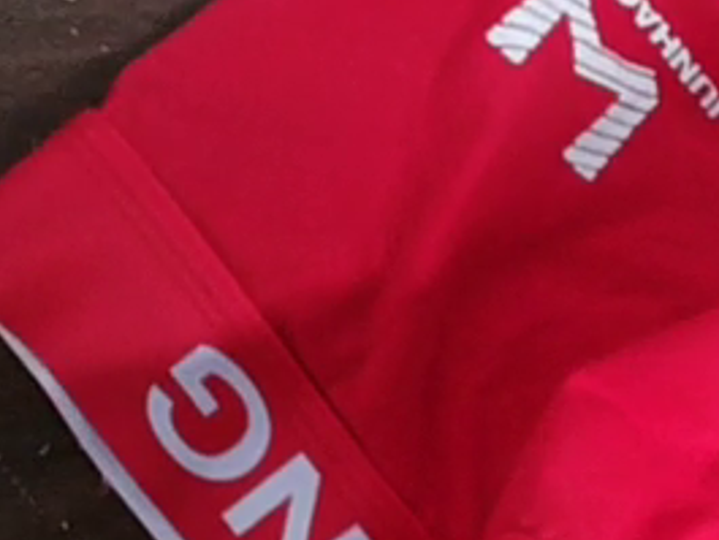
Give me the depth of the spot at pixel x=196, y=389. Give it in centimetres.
15.1

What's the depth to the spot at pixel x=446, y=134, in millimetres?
165

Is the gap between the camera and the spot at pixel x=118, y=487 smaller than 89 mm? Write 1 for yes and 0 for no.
0

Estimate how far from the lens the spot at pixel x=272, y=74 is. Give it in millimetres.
161

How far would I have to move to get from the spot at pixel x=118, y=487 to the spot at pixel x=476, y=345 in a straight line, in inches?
2.7

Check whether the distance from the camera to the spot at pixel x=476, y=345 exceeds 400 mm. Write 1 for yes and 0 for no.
0

